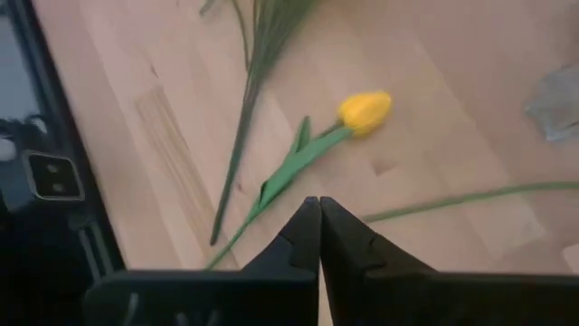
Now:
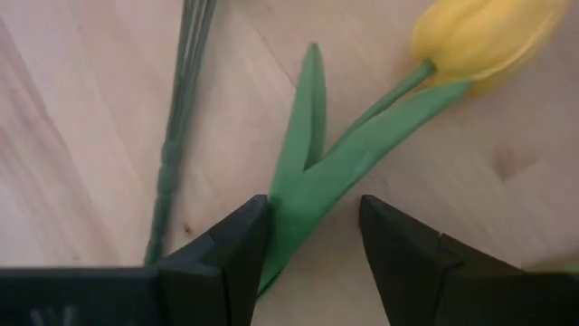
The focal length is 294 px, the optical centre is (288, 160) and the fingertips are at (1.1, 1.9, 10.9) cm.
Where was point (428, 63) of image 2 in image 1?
[340, 120]
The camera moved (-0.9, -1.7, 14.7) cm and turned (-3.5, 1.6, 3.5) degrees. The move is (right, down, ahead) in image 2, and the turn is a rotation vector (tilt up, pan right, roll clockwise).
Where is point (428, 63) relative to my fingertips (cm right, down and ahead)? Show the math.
Match in image 1: (340, 120)
Lens distortion: small
Corrected for the turn = (340, 120) rotated by (3.5, -1.6, -3.5) degrees = (329, 99)
Shift in x = 329 - 428 = -99 px
Pixels from centre = 329 - 288 = 41 px
Depth = (focal length * move right - pixels from centre * move ahead) / shift = (294 * (-0.9) - 41 * 14.7) / (-99) = (-264.6 - 602.7) / (-99) = -867.3 / (-99) = 8.8 cm
Right of the camera = (x - centre x) * depth / focal length = (428 - 288) * 8.8 / 294 = 4.2 cm
Down from the camera = (y - centre y) * depth / focal length = (63 - 160) * 8.8 / 294 = -2.9 cm
From the fingertips = (right, down, depth) - fingertips = (4.2, -2.9, 8.8) - (1.1, 1.9, 10.9) = (3.1, -4.8, -2.1) cm
Between the fingers? no
